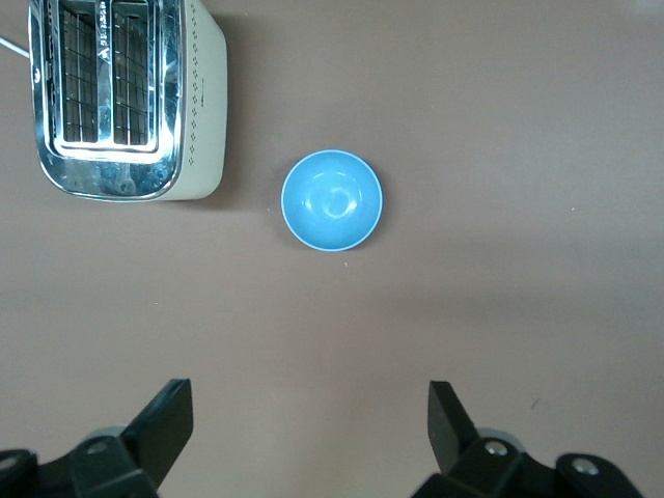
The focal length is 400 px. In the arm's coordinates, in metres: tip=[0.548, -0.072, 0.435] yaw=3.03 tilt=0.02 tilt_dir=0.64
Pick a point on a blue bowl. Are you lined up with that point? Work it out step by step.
Blue bowl: pixel (330, 194)
Going straight down, the gripper lands at: (333, 264)
Error right in the picture ≈ -0.003 m
Error up in the picture ≈ 0.102 m
Picture right, in the arm's axes = (cos(yaw), sin(yaw)) = (cos(3.03), sin(3.03)) = (-0.994, 0.111)
Picture up, in the arm's axes = (-sin(yaw), cos(yaw)) = (-0.111, -0.994)
Move = error right * picture right + error up * picture up = -0.003 * (-0.994, 0.111) + 0.102 * (-0.111, -0.994) = (-0.008, -0.102) m
New position = tip + move = (0.548, -0.072) + (-0.008, -0.102) = (0.540, -0.174) m
Length of the move = sqrt((-0.008)^2 + (-0.102)^2) = 0.102 m
Lined up (within 0.02 m)? 0.102 >= 0.02, so no
